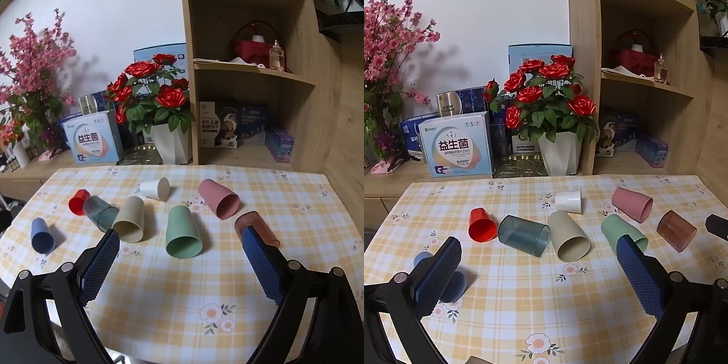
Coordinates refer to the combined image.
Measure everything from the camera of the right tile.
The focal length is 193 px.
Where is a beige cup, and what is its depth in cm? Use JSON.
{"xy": [569, 235], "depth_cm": 35.1}
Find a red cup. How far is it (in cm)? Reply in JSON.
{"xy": [482, 226], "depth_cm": 44.2}
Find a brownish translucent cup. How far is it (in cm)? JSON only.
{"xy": [677, 231], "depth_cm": 35.3}
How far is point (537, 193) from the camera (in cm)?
58.7
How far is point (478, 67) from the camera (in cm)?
77.1
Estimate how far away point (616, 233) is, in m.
0.368
